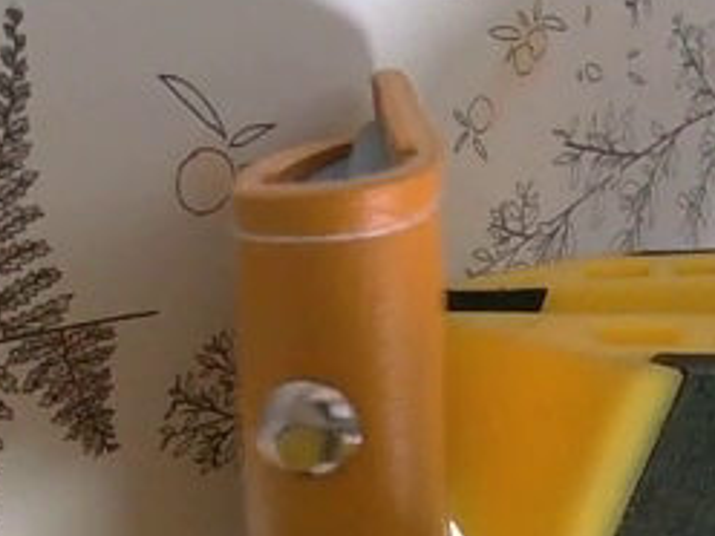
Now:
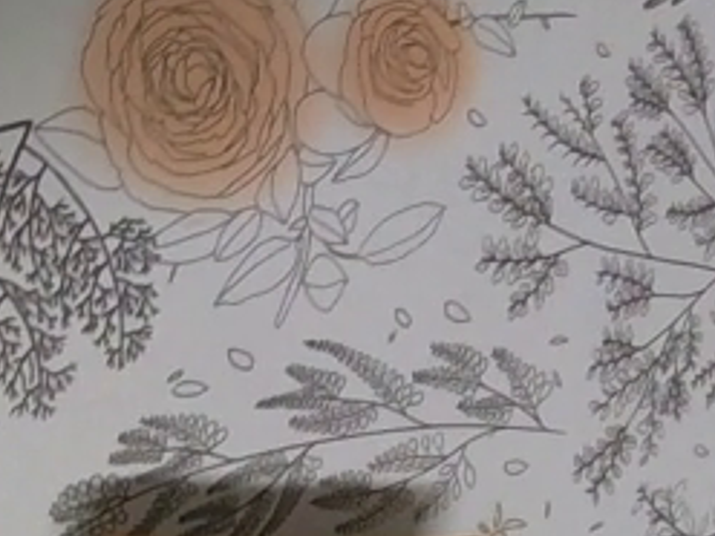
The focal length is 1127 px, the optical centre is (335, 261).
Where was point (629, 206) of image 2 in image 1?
out of view
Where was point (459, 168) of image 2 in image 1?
out of view
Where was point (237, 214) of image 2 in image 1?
out of view
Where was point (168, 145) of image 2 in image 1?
out of view
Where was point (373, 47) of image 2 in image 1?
out of view
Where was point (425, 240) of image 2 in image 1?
out of view
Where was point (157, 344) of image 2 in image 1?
out of view
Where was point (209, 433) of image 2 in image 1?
out of view
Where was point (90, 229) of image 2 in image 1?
out of view
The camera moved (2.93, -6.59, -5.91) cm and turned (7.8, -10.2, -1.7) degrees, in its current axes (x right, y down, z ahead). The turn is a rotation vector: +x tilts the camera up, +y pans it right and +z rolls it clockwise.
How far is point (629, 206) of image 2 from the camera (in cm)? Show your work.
Match in image 1: out of view, so can't triangulate
Estimated depth ≈ 24.1 cm
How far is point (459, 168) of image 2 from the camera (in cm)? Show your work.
Match in image 1: out of view, so can't triangulate
Estimated depth ≈ 21.2 cm
